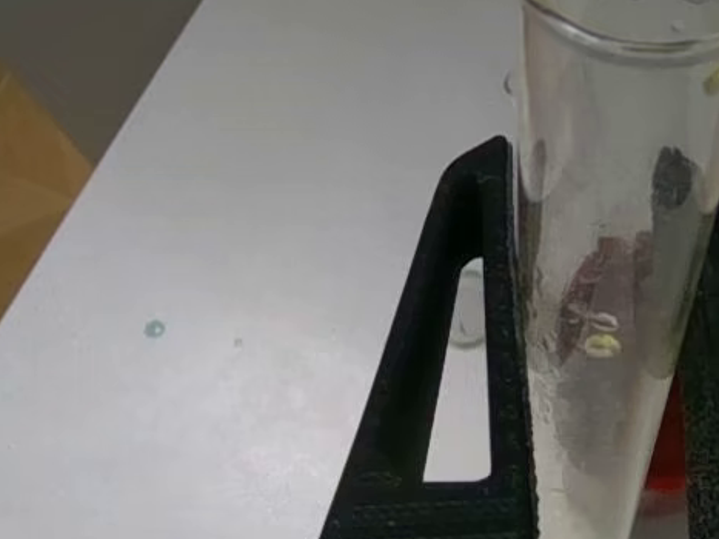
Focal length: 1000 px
i need the depth for pixel (x=188, y=410)

~422 millimeters

What is the distance between the camera and pixel (x=256, y=362)?

~424 millimeters

Looking at this photo, is pixel (x=661, y=515) or pixel (x=276, y=140) farther from where the picture was taken?

pixel (x=276, y=140)

From the camera's point of view, which is nearer: pixel (x=236, y=48) or pixel (x=45, y=496)?

pixel (x=45, y=496)

In this image, is pixel (x=68, y=415) over 200 millimeters away from the camera? Write 1 for yes and 0 for no.

1

What's the distance between pixel (x=276, y=140) and pixel (x=256, y=362)?

~106 millimeters

